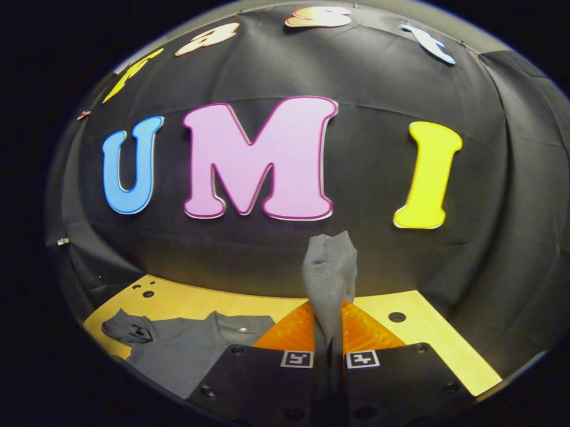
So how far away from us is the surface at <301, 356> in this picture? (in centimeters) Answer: 6.1 centimeters.
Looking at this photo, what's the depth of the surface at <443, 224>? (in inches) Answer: I'd say 15.7 inches.
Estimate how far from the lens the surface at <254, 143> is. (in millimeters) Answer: About 389 millimeters.
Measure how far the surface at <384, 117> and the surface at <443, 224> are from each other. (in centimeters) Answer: Around 37.6 centimeters.
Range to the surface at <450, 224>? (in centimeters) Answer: Roughly 39.6 centimeters.
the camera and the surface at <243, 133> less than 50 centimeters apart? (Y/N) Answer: Y.
